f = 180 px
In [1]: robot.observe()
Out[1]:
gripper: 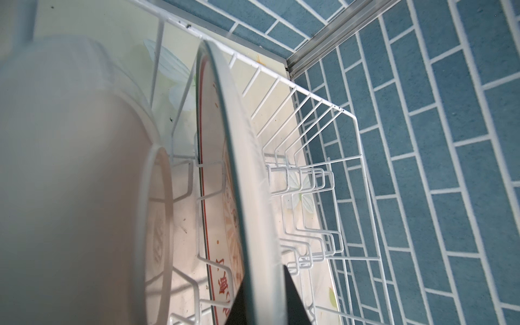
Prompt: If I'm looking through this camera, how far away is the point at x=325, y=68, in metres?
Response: 0.416

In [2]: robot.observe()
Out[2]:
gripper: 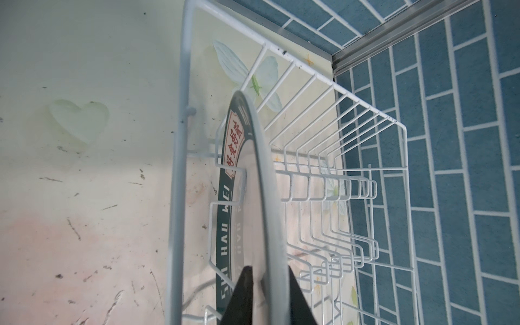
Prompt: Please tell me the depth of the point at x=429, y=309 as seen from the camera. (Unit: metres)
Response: 0.349

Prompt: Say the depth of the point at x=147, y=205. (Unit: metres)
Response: 0.168

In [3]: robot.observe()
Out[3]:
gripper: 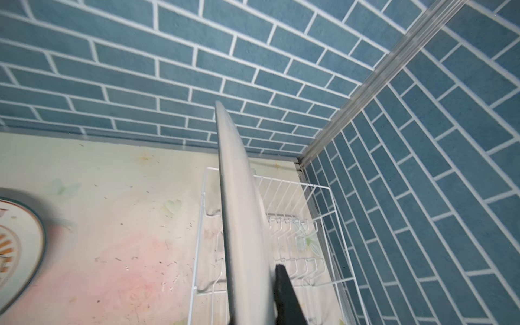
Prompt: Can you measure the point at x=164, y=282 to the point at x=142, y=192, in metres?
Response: 0.185

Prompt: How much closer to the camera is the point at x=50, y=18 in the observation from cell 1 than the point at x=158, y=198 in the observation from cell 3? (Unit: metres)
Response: 0.258

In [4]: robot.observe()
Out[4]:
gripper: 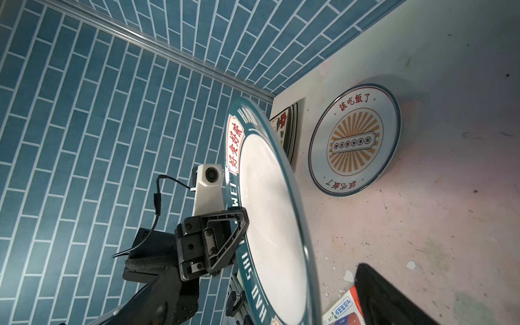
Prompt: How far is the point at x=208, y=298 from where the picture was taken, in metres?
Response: 0.734

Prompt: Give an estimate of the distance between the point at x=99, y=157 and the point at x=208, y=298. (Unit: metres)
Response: 0.621

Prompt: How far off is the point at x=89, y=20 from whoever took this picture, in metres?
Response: 0.566

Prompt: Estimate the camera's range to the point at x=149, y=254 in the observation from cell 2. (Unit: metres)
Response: 0.166

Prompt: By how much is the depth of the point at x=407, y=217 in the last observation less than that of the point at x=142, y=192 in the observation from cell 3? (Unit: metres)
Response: 0.163

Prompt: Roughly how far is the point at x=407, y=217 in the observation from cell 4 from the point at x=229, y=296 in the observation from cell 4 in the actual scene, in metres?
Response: 0.674

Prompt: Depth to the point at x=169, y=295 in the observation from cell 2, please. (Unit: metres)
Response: 0.071

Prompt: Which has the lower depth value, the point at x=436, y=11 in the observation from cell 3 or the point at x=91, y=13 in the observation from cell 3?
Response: point at x=91, y=13 in the observation from cell 3

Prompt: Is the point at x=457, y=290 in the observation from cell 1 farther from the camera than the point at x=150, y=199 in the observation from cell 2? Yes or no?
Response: Yes

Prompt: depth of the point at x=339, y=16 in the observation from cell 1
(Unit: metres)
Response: 0.350

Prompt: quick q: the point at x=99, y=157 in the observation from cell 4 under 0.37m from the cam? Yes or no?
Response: No

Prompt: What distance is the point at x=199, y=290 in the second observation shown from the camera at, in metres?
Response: 0.191

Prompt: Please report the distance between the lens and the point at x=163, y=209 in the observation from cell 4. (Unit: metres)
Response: 0.662

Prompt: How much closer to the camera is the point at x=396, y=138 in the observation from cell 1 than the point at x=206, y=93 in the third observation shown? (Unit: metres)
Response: 0.085

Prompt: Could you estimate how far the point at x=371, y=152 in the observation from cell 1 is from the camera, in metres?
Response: 0.361

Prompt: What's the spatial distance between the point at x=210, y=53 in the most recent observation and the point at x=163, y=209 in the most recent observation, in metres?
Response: 0.546

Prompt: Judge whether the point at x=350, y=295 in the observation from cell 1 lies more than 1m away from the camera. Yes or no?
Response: No

